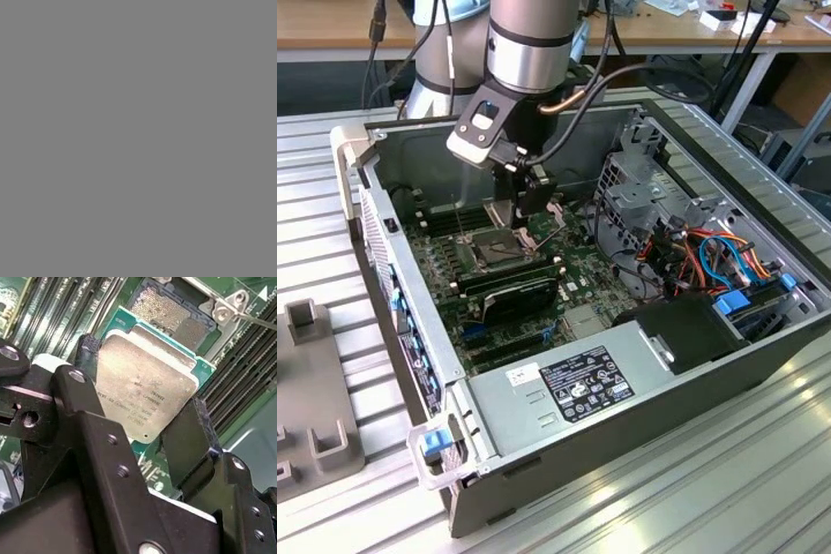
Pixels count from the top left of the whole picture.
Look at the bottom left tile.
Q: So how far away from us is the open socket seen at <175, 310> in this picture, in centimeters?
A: It's about 22 cm away.
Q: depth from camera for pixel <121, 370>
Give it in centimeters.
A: 15 cm.
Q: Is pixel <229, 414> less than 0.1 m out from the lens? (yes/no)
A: no
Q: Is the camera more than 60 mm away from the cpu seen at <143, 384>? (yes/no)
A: yes
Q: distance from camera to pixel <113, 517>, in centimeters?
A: Estimated at 7 cm.
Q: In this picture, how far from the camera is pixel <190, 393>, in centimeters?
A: It's about 15 cm away.
